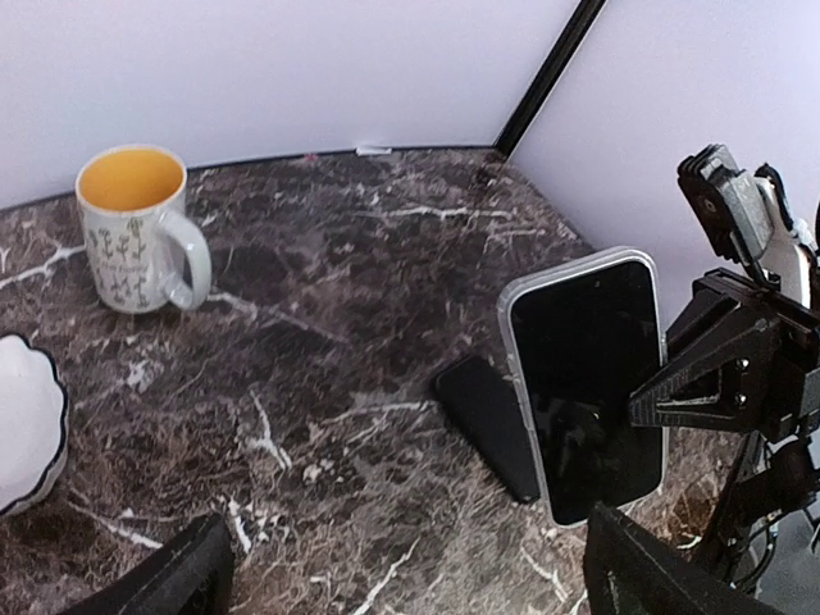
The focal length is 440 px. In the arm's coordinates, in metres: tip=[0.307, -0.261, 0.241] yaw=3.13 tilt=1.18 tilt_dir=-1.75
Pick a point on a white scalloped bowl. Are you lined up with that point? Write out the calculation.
White scalloped bowl: at (32, 393)
Spot straight below the gripper: (283, 594)
Error right in the picture ≈ -0.215 m
Error up in the picture ≈ 0.096 m
Picture right, in the arm's axes = (cos(yaw), sin(yaw)) = (cos(3.13), sin(3.13)) = (-1.000, 0.012)
Picture up, in the arm's axes = (-sin(yaw), cos(yaw)) = (-0.012, -1.000)
Move = error right * picture right + error up * picture up = -0.215 * (-1.000, 0.012) + 0.096 * (-0.012, -1.000) = (0.214, -0.099) m
Target = tip + move = (0.307, -0.261) + (0.214, -0.099) = (0.521, -0.360) m
Distance to move = sqrt(0.214^2 + (-0.099)^2) = 0.236 m
Lined up (within 0.02 m)? 0.236 >= 0.02, so no
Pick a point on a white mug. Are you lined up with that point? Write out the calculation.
White mug: at (137, 231)
Spot straight below the gripper: (283, 594)
Error right in the picture ≈ -0.151 m
Error up in the picture ≈ 0.197 m
Picture right, in the arm's axes = (cos(yaw), sin(yaw)) = (cos(3.13), sin(3.13)) = (-1.000, 0.012)
Picture up, in the arm's axes = (-sin(yaw), cos(yaw)) = (-0.012, -1.000)
Move = error right * picture right + error up * picture up = -0.151 * (-1.000, 0.012) + 0.197 * (-0.012, -1.000) = (0.149, -0.199) m
Target = tip + move = (0.307, -0.261) + (0.149, -0.199) = (0.456, -0.460) m
Distance to move = sqrt(0.149^2 + (-0.199)^2) = 0.249 m
Lined up (within 0.02 m)? 0.249 >= 0.02, so no
